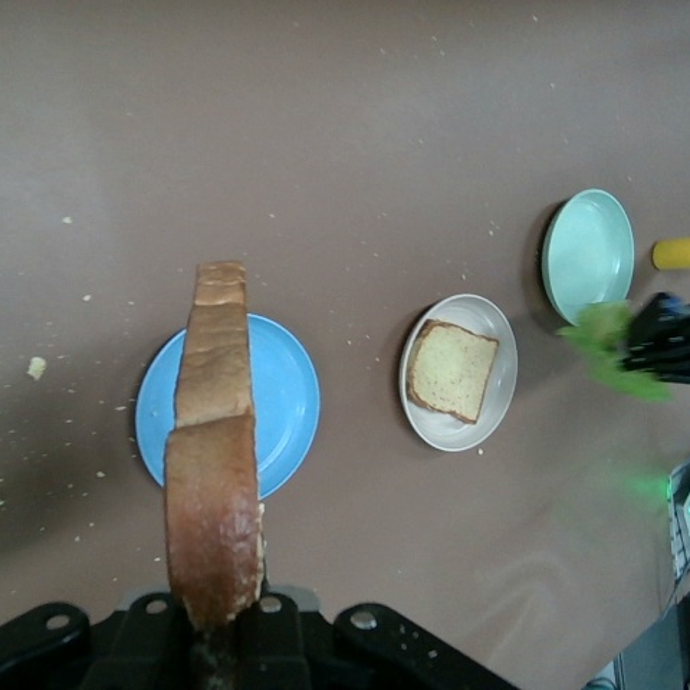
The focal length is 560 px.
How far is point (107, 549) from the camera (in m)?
0.532
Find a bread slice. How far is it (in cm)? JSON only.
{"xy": [453, 358], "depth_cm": 68.5}
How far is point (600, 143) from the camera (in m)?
0.809
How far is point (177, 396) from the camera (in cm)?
13.4
